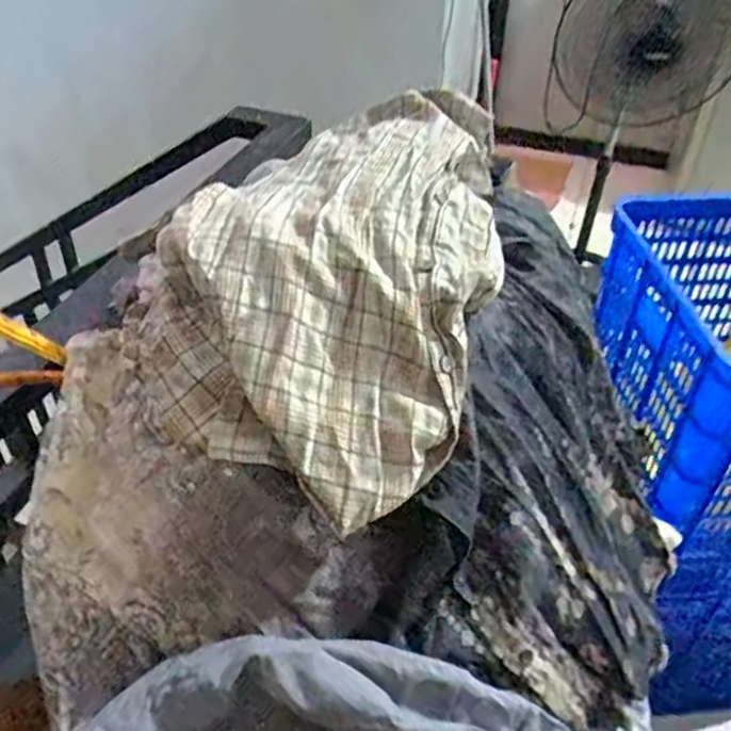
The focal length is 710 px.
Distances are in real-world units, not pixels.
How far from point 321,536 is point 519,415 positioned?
198mm

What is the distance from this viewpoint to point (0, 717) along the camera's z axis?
63.1 cm

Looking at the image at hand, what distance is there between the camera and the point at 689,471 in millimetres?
997

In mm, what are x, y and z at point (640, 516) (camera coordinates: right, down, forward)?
(266, 146, 689)

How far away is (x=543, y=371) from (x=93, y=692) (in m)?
0.45

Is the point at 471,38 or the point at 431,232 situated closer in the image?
the point at 431,232

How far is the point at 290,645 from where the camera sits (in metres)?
0.52

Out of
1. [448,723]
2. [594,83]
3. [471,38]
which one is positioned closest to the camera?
[448,723]

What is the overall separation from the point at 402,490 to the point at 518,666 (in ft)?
0.63

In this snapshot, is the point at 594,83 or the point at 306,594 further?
the point at 594,83

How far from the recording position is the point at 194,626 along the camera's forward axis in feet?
1.79

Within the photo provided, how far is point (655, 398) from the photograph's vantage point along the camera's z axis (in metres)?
1.03

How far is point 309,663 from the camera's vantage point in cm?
51.0

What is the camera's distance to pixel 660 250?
3.864ft

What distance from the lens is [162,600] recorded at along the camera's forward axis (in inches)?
21.44

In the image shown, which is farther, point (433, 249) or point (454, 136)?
point (454, 136)

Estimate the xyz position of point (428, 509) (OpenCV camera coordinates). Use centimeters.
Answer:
(4.8, 11.0, 54.4)

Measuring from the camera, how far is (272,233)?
0.53m

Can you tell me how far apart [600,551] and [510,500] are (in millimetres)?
130

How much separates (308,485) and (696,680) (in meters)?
1.19

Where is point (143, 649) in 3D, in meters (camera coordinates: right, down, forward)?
(-0.169, 0.216, 0.544)

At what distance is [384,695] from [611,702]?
251 millimetres

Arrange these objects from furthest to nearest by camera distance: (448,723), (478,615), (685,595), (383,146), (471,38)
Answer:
1. (471,38)
2. (685,595)
3. (383,146)
4. (478,615)
5. (448,723)
